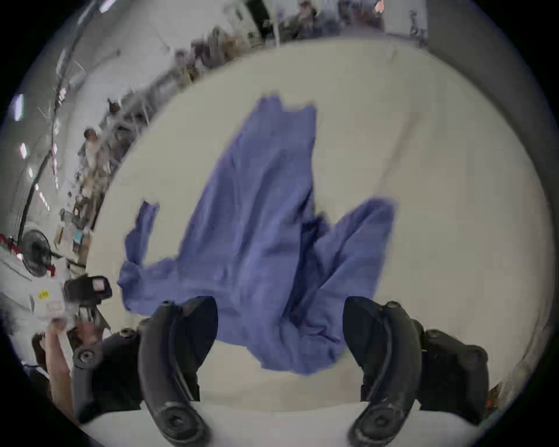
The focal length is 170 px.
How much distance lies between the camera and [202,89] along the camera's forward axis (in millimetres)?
642
